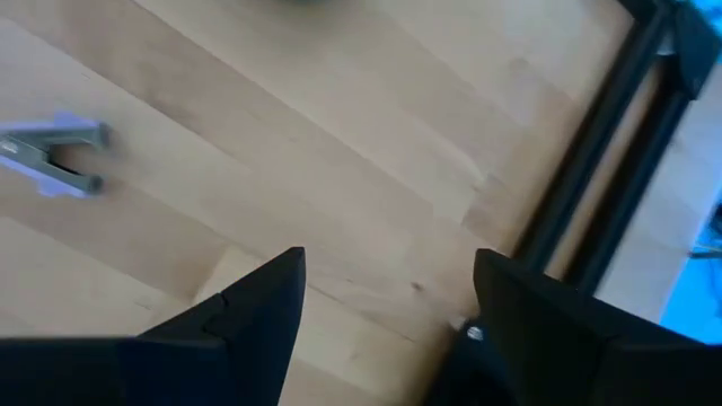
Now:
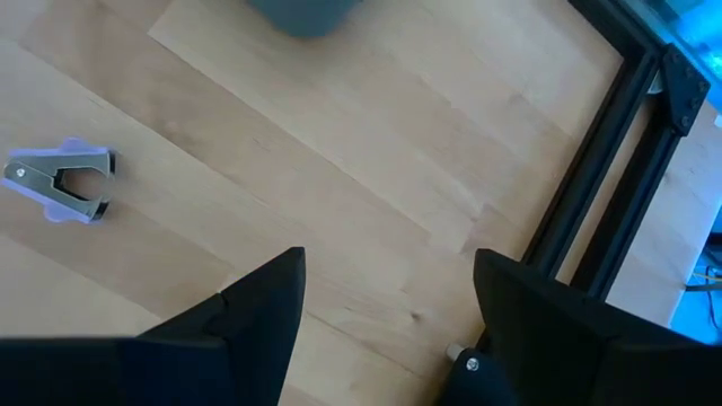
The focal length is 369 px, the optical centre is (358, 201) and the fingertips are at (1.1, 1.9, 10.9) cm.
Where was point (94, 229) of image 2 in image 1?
[89, 204]
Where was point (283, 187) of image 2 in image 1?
[280, 160]
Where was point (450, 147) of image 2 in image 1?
[453, 116]
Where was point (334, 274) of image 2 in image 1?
[334, 247]
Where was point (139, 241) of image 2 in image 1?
[135, 216]
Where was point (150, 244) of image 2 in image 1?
[147, 218]
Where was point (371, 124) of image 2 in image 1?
[370, 94]
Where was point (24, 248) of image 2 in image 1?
[20, 224]
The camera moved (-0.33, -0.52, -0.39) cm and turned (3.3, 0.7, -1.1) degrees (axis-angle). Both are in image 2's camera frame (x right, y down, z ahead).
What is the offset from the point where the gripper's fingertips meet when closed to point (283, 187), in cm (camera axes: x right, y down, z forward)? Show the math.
In image 1: (280, 160)
Lens distortion: small
Corrected for the turn = (280, 160) rotated by (-3.3, -0.7, 1.1) degrees = (276, 180)
Disparity in x = 276 - 283 = -7 px, too small to triangulate
Depth: about 24.8 cm
Right of the camera = (x - centre x) * depth / focal length = (283 - 358) * 24.8 / 369 = -5.0 cm
Down from the camera = (y - centre y) * depth / focal length = (187 - 201) * 24.8 / 369 = -0.9 cm
Offset = (right, down, depth) - fingertips = (-5.0, -0.9, 24.8) - (1.1, 1.9, 10.9) = (-6.1, -2.8, 13.9) cm
Would closing now pinch that exact spot? no
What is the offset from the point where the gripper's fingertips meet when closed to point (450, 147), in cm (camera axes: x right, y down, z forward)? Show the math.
In image 1: (453, 116)
Lens distortion: small
Corrected for the turn = (453, 116) rotated by (-3.3, -0.7, 1.1) degrees = (449, 140)
Disparity in y = 140 - 147 = -7 px, too small to triangulate
Depth: about 28.4 cm
Right of the camera = (x - centre x) * depth / focal length = (450 - 358) * 28.4 / 369 = 7.1 cm
Down from the camera = (y - centre y) * depth / focal length = (147 - 201) * 28.4 / 369 = -4.2 cm
Offset = (right, down, depth) - fingertips = (7.1, -4.2, 28.4) - (1.1, 1.9, 10.9) = (6.0, -6.1, 17.5) cm
Would closing now pinch that exact spot? no
